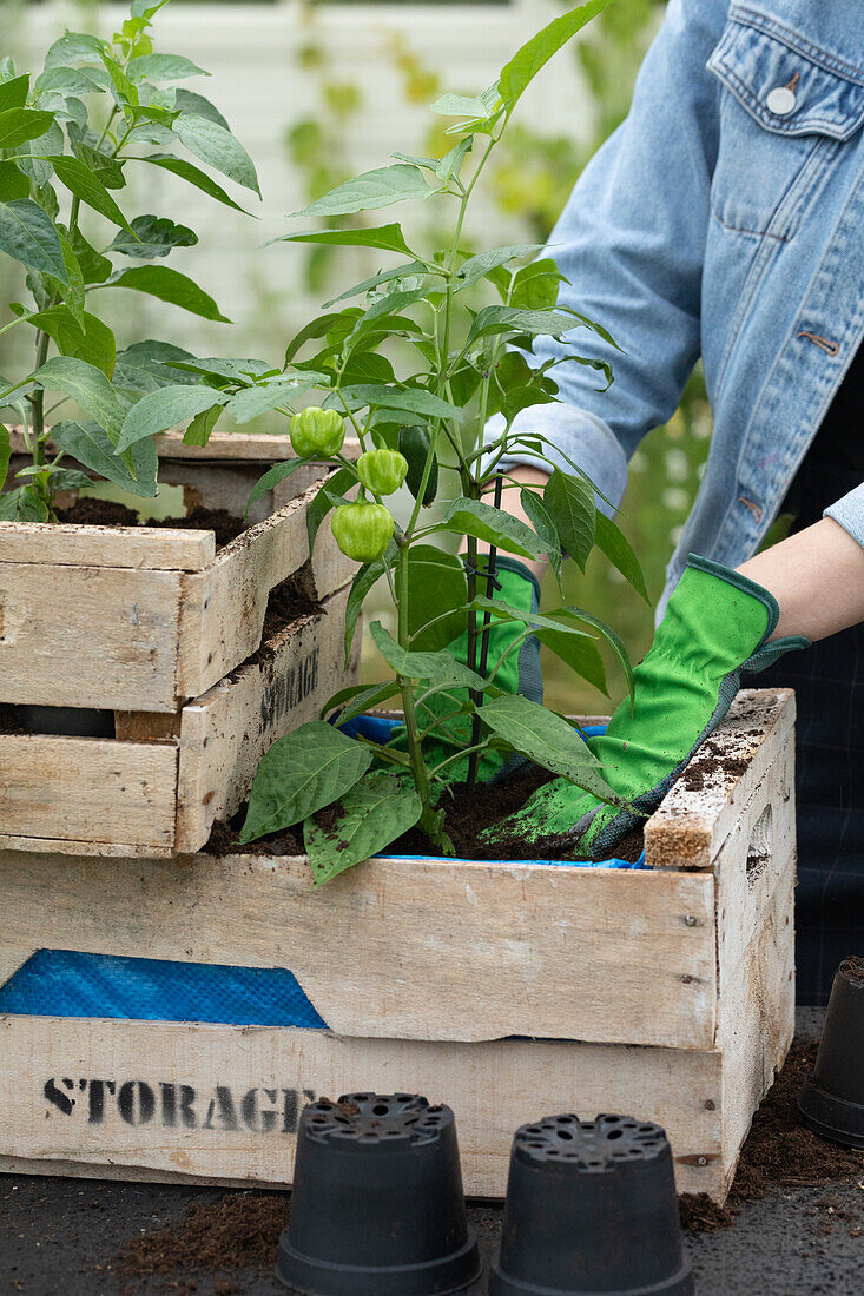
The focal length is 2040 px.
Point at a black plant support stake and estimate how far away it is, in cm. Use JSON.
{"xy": [485, 647], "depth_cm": 133.6}
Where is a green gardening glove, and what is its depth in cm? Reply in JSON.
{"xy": [660, 711], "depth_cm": 133.0}
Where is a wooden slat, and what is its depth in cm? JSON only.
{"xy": [257, 716], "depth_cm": 130.3}
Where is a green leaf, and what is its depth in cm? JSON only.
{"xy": [546, 741], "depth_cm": 120.0}
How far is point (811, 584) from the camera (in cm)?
134.4
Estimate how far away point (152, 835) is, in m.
1.19
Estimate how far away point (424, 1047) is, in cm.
120.7
